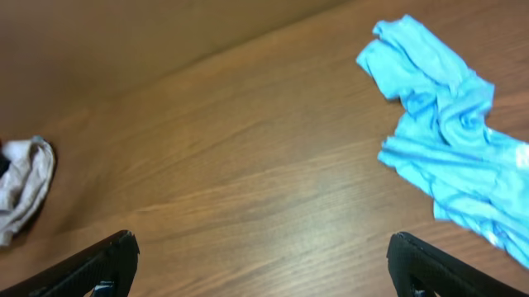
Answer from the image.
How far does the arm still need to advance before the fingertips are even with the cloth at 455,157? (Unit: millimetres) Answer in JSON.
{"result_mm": 299}
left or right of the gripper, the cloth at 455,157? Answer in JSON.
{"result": "right"}
